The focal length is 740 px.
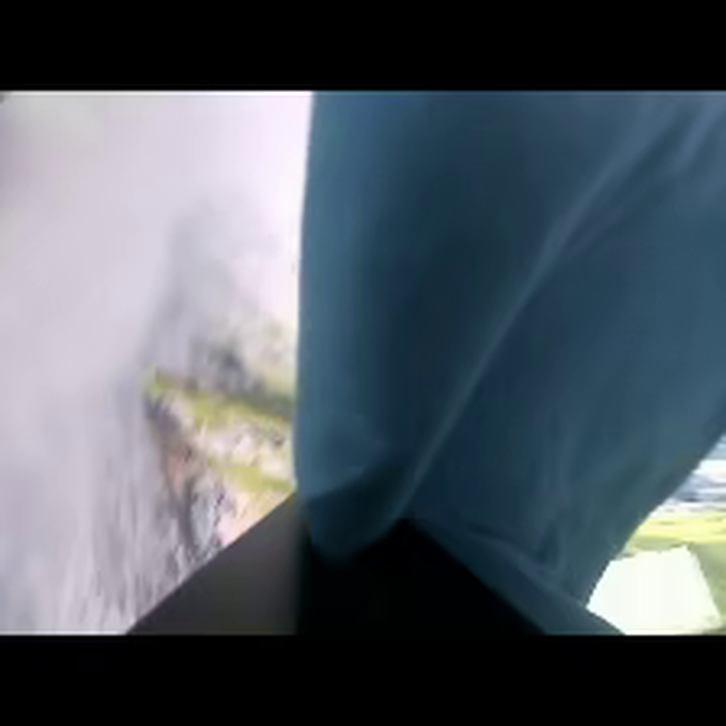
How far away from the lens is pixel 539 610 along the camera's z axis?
0.413 feet

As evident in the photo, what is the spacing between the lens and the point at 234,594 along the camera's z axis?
0.434 feet
